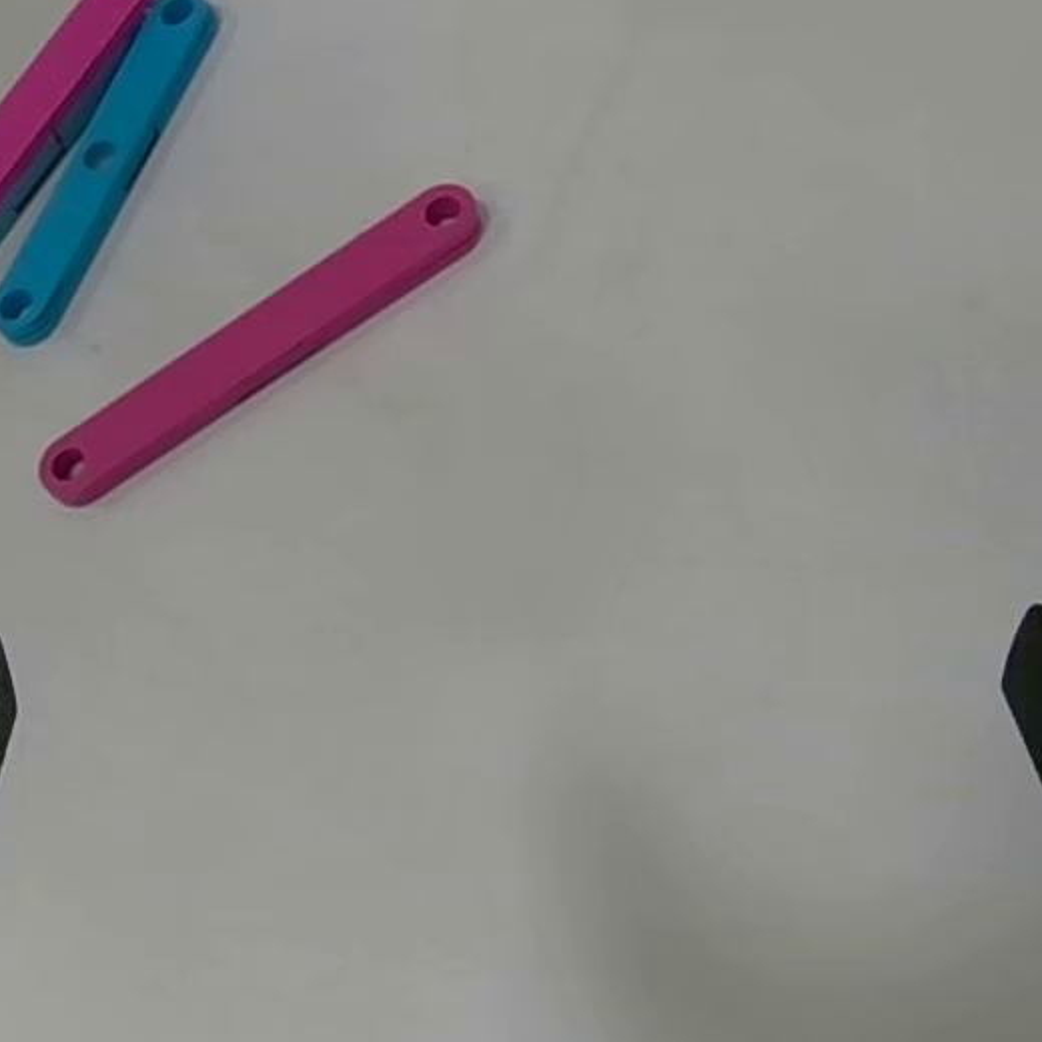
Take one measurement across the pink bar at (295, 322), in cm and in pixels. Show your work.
True size ≈ 12.8 cm
Edges: (46, 489), (476, 202)
Size in pixels = sqrt((476 - 46)^2 + (489 - 202)^2) = 517 px
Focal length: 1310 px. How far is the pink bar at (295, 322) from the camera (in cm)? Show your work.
Depth = focal length * true size / size in pixels = 1310 * 12.8 / 517 = 32.4 cm
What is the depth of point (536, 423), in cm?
30.3
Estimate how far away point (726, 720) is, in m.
0.27
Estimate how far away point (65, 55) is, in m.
0.37
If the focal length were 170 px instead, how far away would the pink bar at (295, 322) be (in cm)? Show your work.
Depth = focal length * true size / size in pixels = 170 * 12.8 / 517 = 4.2 cm
